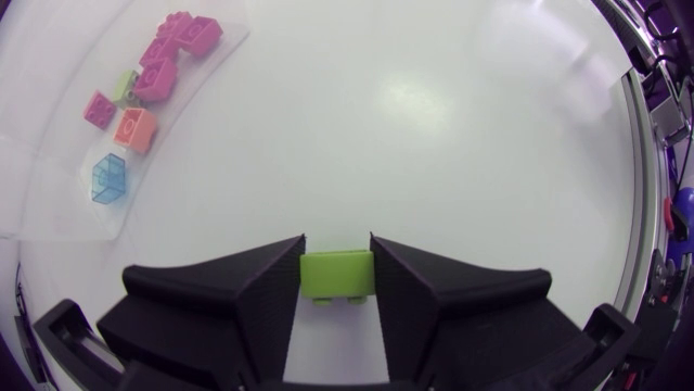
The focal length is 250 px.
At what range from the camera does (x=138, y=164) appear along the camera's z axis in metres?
0.15

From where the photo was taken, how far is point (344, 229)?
13.2 centimetres

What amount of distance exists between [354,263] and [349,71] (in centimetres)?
12.6

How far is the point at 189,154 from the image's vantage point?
15.3 cm

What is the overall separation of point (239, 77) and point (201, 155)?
0.07m

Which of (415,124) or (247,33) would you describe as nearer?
(415,124)

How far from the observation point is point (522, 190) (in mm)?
128

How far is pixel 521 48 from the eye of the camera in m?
0.16

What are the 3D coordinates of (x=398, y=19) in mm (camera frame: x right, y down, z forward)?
(52, -133, 172)

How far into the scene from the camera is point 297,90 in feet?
0.52

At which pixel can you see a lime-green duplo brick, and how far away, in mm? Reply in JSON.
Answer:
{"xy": [337, 276], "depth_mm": 97}

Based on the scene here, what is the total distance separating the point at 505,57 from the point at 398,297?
0.21 m

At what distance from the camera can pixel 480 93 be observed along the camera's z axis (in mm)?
148

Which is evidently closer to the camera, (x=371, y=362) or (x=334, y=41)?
(x=371, y=362)

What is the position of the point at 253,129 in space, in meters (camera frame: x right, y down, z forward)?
(-0.055, -0.031, 0.153)

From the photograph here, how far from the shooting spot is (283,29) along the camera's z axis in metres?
0.18

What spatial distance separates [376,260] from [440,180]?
0.07 meters
